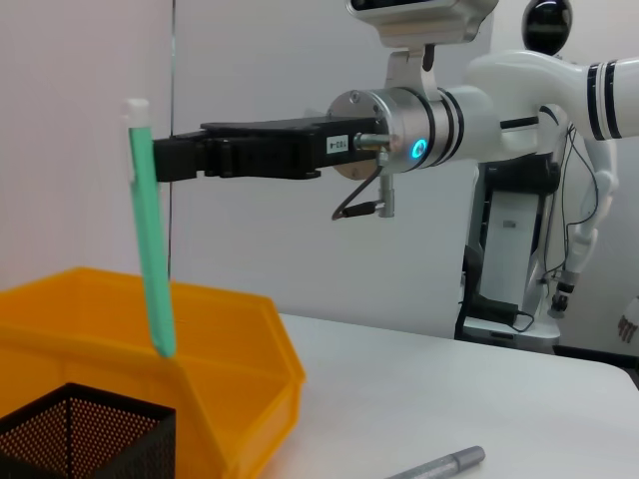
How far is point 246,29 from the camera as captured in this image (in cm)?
77.0

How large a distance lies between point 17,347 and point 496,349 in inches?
21.25

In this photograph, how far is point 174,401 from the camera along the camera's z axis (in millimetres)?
366

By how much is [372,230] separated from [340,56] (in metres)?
0.22

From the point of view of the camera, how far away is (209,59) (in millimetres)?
788

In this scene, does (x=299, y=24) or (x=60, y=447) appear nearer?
(x=60, y=447)

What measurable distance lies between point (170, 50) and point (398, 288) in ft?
1.41

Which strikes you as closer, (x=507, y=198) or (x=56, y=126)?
(x=56, y=126)

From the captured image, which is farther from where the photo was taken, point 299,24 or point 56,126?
point 299,24

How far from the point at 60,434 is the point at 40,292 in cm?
18.0

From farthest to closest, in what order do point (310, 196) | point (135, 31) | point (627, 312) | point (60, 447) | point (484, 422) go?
point (627, 312) > point (310, 196) > point (135, 31) > point (484, 422) > point (60, 447)

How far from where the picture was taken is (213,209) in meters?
0.83

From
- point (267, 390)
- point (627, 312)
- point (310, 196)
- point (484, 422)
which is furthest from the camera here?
point (627, 312)

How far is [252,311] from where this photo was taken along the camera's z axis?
1.583ft

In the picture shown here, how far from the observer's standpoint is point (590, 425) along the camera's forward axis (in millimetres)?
569

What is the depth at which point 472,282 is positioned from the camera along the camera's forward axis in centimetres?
171.5

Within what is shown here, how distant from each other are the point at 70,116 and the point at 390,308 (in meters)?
0.45

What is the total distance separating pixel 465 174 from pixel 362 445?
0.38 meters

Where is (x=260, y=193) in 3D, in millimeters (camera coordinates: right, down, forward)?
(-70, -65, 810)

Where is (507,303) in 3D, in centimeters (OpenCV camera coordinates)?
(77.9, 24.8, 244.1)

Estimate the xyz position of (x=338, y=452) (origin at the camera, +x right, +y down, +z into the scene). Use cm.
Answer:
(2.1, 17.1, 49.4)

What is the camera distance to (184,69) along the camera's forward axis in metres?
0.80

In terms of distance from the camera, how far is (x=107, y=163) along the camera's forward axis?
27.21 inches
